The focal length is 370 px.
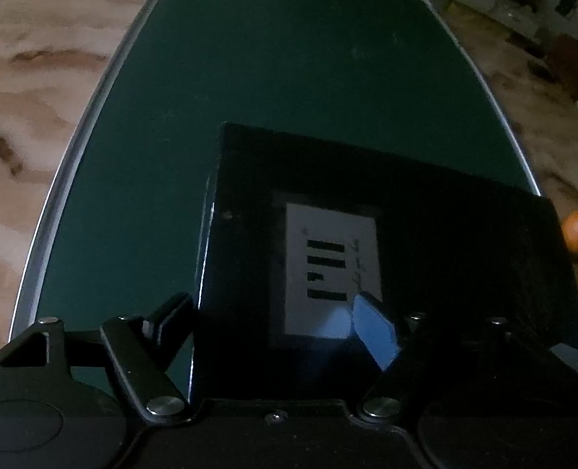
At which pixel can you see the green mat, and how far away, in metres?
(264, 58), 0.402 metres

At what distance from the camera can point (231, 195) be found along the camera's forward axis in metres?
0.167

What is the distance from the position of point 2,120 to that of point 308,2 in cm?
48.6

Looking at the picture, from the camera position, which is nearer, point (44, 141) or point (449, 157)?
point (44, 141)

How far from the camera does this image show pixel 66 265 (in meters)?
0.231

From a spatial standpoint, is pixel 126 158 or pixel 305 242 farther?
pixel 126 158

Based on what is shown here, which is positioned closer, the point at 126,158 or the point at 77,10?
the point at 126,158

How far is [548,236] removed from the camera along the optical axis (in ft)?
0.706

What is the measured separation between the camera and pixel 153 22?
1.285ft

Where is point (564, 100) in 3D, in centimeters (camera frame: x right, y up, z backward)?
(73.2, 33.6, -71.5)

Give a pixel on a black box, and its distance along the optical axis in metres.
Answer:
(363, 200), 0.183 metres

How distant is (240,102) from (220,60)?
0.075 meters

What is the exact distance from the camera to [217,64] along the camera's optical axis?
0.376 metres

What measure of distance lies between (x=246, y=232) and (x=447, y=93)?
45.9 cm

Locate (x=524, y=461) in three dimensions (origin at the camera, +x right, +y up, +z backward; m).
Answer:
(0.038, -0.037, -0.041)

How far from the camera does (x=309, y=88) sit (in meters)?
0.393

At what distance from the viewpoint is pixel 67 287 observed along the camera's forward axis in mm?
224

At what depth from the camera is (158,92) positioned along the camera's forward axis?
33.3 cm

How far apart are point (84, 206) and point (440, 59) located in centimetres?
57.5
